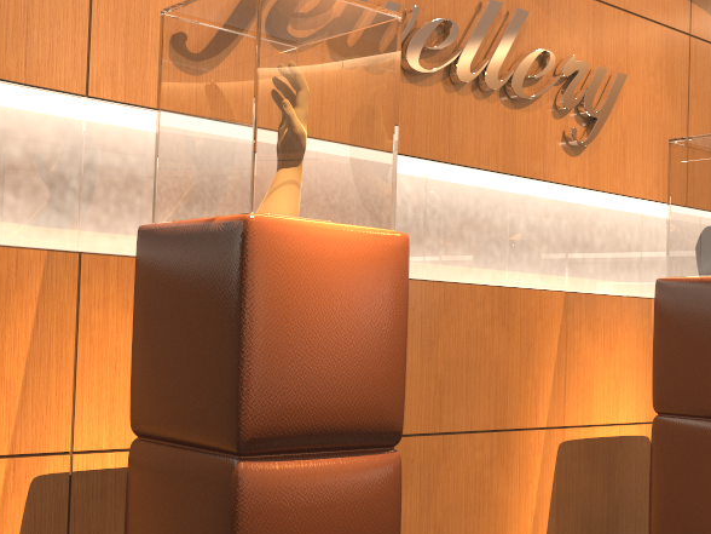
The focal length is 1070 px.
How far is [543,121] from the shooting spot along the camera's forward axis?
13.1 feet

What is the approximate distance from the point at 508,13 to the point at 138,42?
1.53m

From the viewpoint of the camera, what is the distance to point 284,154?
225cm

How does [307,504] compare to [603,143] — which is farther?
[603,143]

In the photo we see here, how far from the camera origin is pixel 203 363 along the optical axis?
7.28ft

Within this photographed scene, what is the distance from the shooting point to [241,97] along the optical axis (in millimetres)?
2241

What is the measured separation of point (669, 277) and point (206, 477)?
86.8 inches

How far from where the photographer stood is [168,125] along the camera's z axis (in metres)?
2.46

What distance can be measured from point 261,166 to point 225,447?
1.89ft

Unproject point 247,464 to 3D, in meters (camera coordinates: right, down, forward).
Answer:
(-0.22, 0.39, 2.14)

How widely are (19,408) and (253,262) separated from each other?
88cm

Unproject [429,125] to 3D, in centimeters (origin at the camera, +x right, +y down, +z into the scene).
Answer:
(25, -47, 361)

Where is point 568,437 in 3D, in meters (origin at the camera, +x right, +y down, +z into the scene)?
(0.81, 0.65, 4.05)

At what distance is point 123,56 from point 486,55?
1432mm

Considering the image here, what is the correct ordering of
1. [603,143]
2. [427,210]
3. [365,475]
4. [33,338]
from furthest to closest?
[603,143] > [427,210] > [33,338] > [365,475]

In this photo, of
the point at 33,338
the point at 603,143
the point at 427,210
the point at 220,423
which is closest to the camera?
the point at 220,423

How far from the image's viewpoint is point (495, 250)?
12.5 ft

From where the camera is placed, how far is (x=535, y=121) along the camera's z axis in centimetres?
396

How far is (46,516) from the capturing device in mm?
2698

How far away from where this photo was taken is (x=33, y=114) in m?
2.71

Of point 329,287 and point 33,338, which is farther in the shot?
point 33,338

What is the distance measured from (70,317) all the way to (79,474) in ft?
1.32

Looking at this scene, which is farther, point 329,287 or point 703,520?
point 703,520
